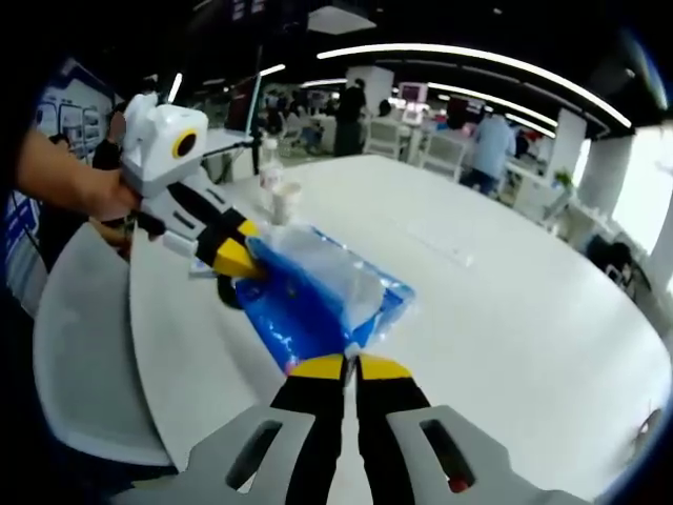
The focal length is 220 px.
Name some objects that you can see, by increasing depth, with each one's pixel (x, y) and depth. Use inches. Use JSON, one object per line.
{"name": "white paper cup", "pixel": [286, 197], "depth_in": 16.9}
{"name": "clear plastic bottle", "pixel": [271, 168], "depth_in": 18.3}
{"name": "computer monitor", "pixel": [242, 106], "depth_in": 24.8}
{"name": "white chair", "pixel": [443, 155], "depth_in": 87.1}
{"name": "computer monitor", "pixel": [409, 92], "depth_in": 106.8}
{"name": "white chair", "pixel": [383, 137], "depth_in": 107.5}

